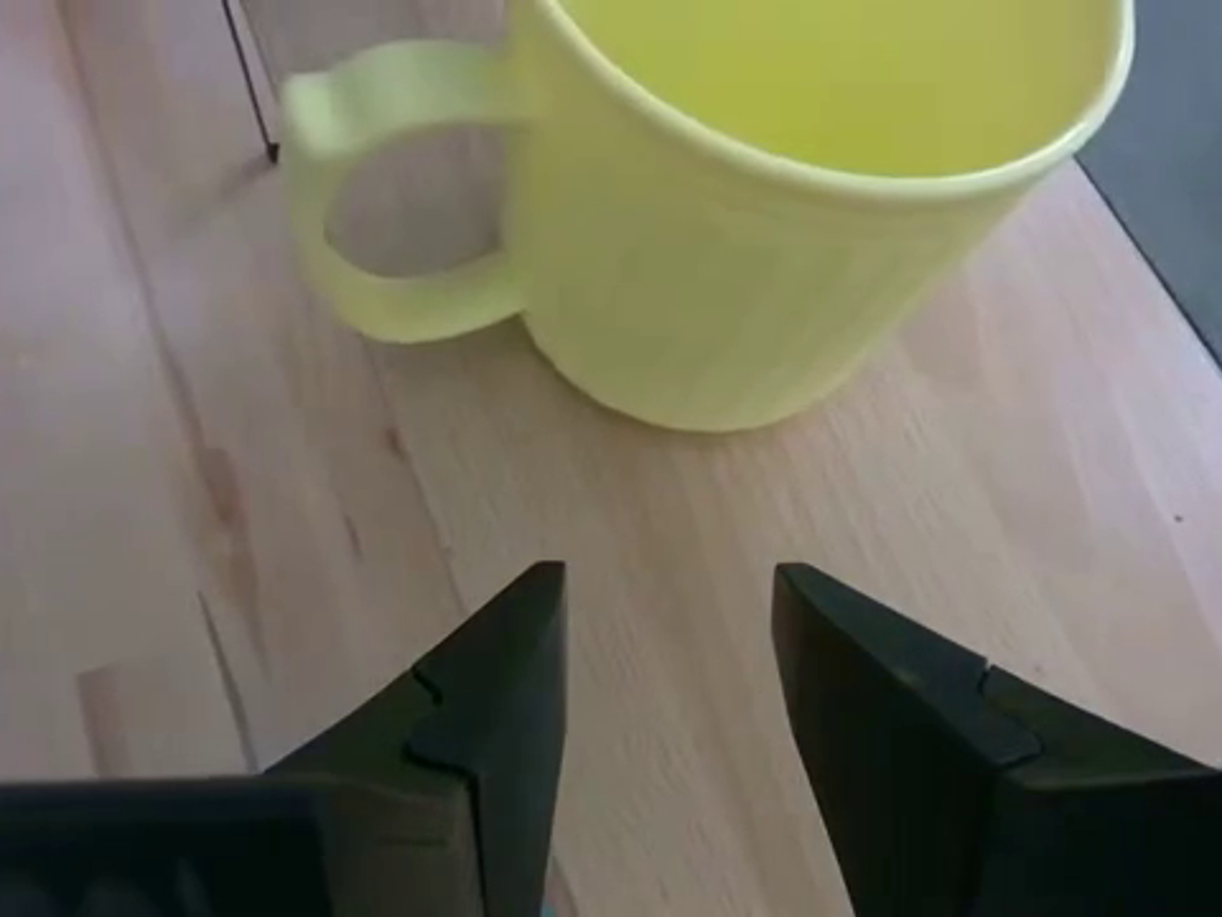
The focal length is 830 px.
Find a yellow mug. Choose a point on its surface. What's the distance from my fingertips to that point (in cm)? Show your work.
Where the fingertips would meet: pixel (691, 595), depth ≈ 10.9 cm
Yellow mug: pixel (793, 189), depth ≈ 9.7 cm
Ahead = object depth - fingertip depth = 9.7 - 10.9 = -1.2 cm
Right of the fingertips ≈ 1.1 cm
Down from the fingertips ≈ -5.0 cm
Distance = sqrt(ahead^2 + right^2 + down^2) = sqrt((-1.2)^2 + 1.1^2 + (-5.0)^2) = 5.3 cm
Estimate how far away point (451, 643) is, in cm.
7.8
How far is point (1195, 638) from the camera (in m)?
0.180
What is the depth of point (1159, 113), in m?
1.738
